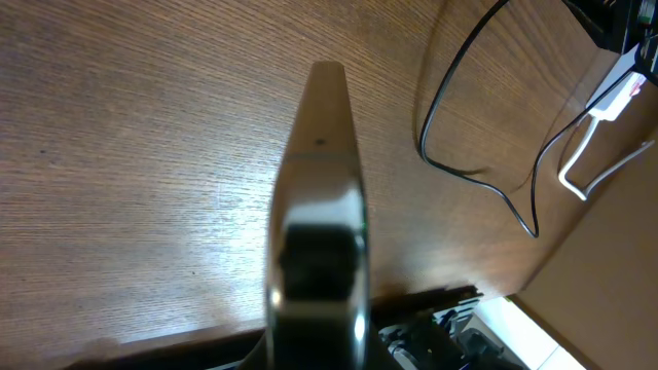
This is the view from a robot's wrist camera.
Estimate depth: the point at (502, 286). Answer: 27.4 in
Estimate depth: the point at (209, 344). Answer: 11.1 in
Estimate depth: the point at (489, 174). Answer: 15.6 in
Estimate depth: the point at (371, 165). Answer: 10.8 in
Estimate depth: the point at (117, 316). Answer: 8.5 in
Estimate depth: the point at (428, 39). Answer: 9.3 in
